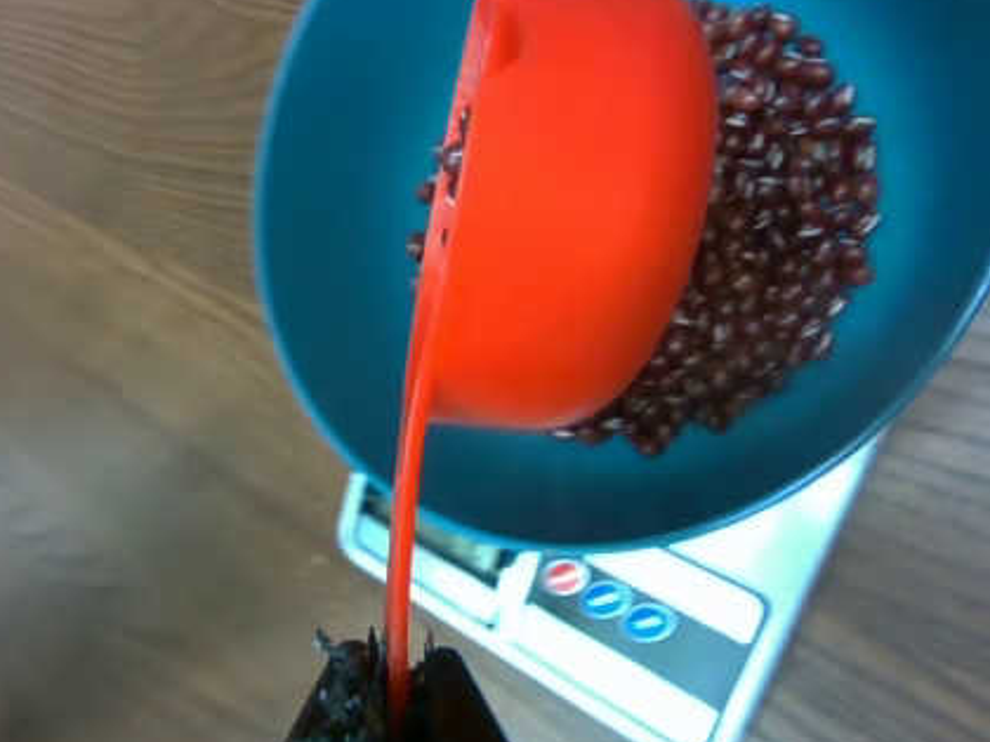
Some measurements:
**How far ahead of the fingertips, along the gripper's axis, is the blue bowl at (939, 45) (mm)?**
93 mm

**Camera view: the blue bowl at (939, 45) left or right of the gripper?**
right

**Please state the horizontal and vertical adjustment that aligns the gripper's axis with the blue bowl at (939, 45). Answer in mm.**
right: 102 mm / up: 73 mm

